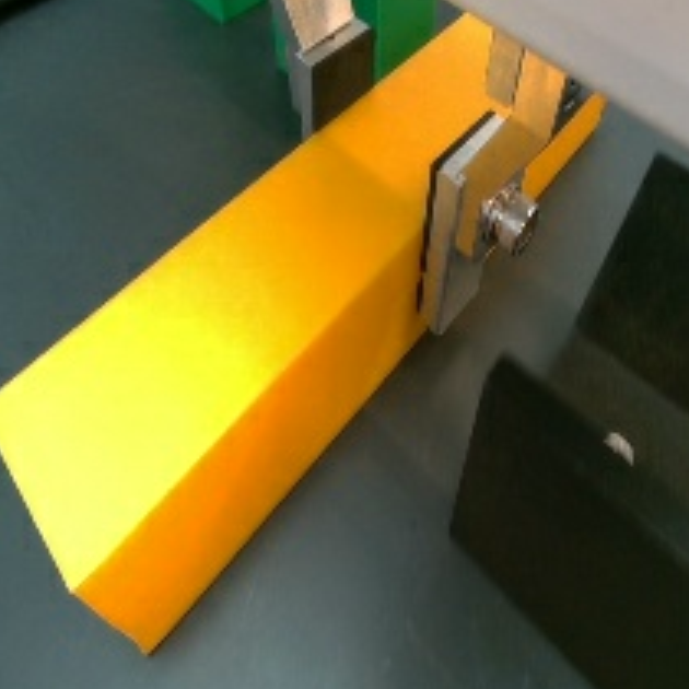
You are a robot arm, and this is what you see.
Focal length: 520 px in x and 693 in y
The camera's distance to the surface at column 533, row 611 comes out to 4 inches.
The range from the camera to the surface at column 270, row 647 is 4 inches.
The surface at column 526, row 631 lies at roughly 4 inches from the camera.
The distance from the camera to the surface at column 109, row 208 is 7 inches.
